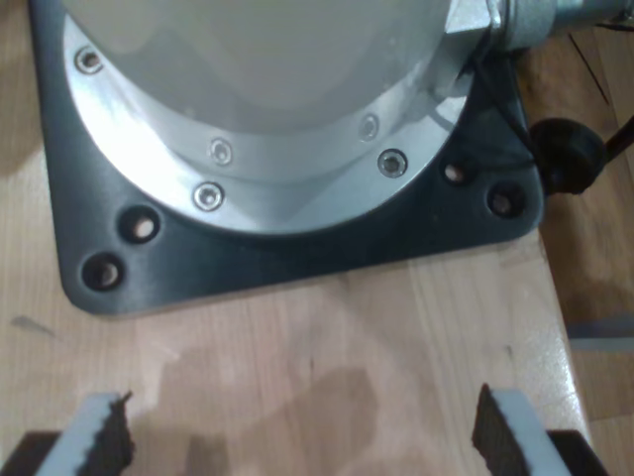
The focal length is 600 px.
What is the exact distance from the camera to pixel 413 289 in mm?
188

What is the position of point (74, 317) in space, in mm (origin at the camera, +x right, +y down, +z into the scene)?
(-73, 22, 182)

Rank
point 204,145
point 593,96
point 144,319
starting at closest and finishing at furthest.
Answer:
point 204,145 → point 144,319 → point 593,96

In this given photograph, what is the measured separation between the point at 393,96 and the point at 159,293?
8.8 centimetres

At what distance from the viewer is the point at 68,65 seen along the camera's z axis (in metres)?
0.178

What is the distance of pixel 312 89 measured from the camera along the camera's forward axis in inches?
4.95

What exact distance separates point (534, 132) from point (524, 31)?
0.042 meters

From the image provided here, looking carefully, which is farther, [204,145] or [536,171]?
[536,171]

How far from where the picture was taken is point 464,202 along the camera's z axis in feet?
0.620

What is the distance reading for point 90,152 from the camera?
18.5cm

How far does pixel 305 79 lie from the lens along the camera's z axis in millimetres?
121

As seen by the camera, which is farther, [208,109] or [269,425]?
[269,425]

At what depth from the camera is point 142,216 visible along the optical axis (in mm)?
186

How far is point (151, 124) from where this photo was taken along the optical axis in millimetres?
170

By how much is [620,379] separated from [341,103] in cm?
87.2

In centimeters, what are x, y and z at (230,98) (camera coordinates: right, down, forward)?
(-1.9, -3.0, 12.8)

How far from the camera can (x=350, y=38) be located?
0.368ft

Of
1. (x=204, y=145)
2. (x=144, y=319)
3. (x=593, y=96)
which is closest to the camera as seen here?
(x=204, y=145)

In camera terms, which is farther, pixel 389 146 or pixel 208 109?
pixel 389 146

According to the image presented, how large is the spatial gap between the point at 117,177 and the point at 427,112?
95 millimetres

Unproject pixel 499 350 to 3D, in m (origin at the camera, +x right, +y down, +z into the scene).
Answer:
(0.056, 0.033, 0.186)

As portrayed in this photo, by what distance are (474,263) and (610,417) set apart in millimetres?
794
